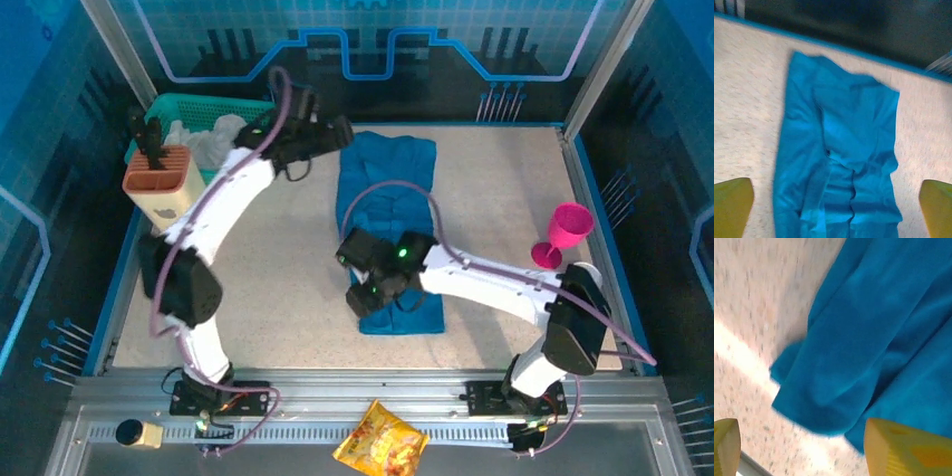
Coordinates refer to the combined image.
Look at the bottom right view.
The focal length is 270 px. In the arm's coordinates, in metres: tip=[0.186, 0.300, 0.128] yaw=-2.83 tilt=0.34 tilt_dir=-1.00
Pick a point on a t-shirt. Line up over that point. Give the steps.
T-shirt: pixel (818, 398)
Where the gripper would land: (813, 363)
Gap right in the image ~ 0.003 m
Gap up in the image ~ -0.025 m
Image right, in the arm's axes = (cos(yaw), sin(yaw)) = (cos(-2.83), sin(-2.83)) = (-0.952, -0.307)
Image up, in the arm's axes = (-sin(yaw), cos(yaw)) = (0.307, -0.952)
Move = gap right * image right + gap up * image up = 0.003 * (-0.952, -0.307) + (-0.025) * (0.307, -0.952) = (-0.011, 0.023) m
New position = tip + move = (0.186, 0.300) + (-0.011, 0.023) = (0.175, 0.323) m
Length of the move = sqrt((-0.011)**2 + 0.023**2) = 0.025 m
Lined up before moving (within 0.02 m)? 0.025 >= 0.02, so no
